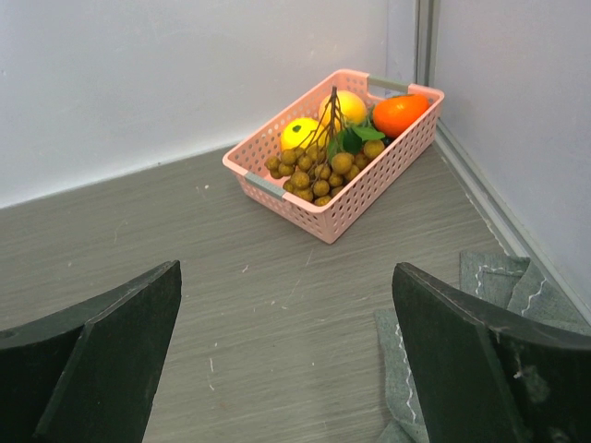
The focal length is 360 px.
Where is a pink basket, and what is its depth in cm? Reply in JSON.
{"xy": [327, 221], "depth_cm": 45.8}
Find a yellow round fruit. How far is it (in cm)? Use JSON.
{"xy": [354, 110], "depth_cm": 59.2}
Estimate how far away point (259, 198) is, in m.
0.58
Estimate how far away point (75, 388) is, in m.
0.08
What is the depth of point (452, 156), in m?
0.57
